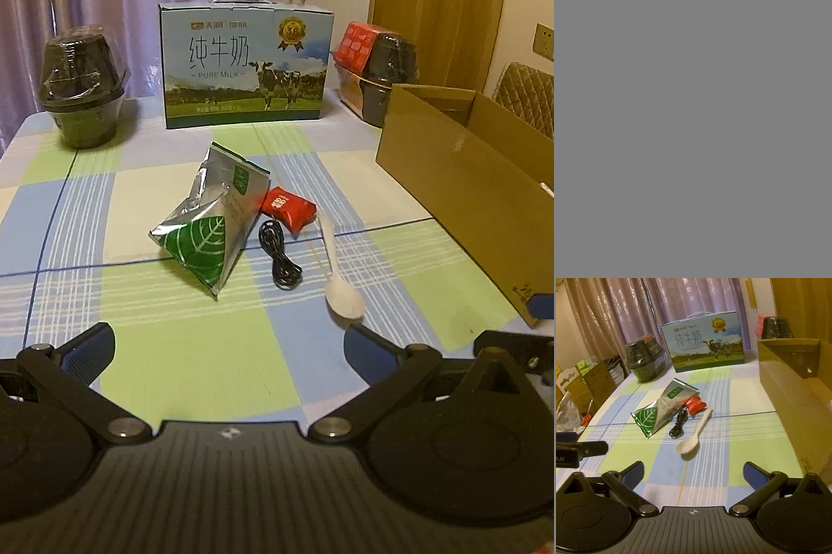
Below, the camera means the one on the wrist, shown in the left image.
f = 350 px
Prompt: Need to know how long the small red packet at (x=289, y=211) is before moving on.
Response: Approximately 6.1 centimetres.

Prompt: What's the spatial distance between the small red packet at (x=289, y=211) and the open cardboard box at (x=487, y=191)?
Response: The distance is about 22.9 centimetres.

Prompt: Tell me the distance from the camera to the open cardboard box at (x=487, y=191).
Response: Somewhere near 30.7 centimetres.

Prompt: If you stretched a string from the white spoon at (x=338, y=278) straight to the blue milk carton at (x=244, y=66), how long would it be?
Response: It's about 36.6 centimetres.

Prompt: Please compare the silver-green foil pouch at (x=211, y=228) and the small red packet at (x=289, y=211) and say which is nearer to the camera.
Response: Pretty sure it's the silver-green foil pouch.

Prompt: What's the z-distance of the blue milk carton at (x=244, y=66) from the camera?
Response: It's about 50.4 centimetres away.

